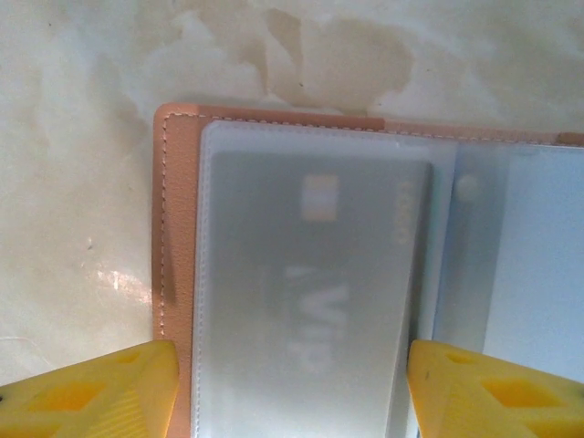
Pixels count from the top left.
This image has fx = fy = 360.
Is the gripper going to be short of the card holder near (178, 227) even after moving 0.77 centimetres in the direction it points?
=> yes
Sideways and up-down adjustment to point the claw at the credit cards near (316, 284)? (in cm)
=> right: 0.5 centimetres and up: 1.9 centimetres
Does the ray from the fingers go within 2 centimetres of the card holder near (178, 227)?
=> no
What is the distance between the camera and the credit cards near (316, 284)? (in cm)
=> 9.0 centimetres
